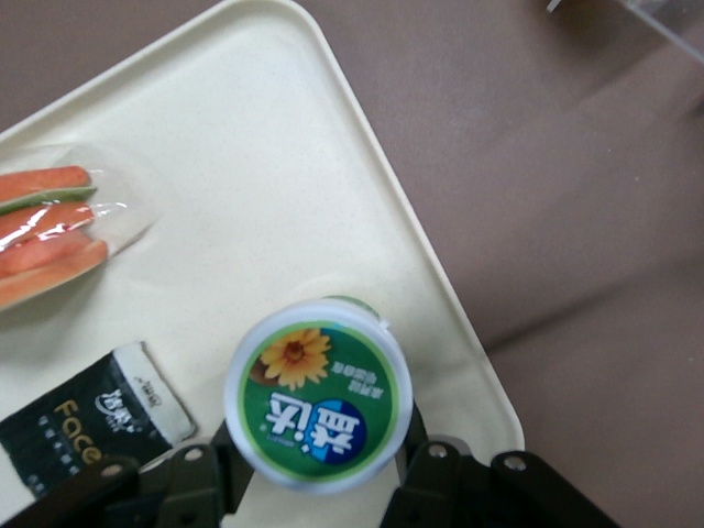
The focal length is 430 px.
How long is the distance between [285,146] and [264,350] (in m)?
0.12

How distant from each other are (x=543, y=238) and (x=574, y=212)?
18 mm

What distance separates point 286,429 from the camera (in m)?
0.12

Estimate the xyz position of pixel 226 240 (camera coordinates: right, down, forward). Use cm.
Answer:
(-6.5, -1.2, 21.2)

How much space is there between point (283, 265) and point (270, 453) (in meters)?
0.11

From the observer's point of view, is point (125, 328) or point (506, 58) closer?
point (506, 58)

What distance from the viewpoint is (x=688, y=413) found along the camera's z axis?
20.0 centimetres

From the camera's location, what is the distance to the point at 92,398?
0.633 ft

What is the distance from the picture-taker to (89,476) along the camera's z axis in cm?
9.7

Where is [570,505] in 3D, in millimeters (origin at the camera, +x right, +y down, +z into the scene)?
(43, 49, 85)

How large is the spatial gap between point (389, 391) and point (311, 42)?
0.548ft

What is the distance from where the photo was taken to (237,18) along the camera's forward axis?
202 millimetres

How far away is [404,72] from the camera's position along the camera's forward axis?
20.2 centimetres

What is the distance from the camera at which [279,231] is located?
20.9 cm

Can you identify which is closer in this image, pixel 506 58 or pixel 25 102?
pixel 506 58

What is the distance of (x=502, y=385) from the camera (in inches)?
8.13

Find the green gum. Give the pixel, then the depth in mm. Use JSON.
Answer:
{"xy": [319, 407], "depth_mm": 116}
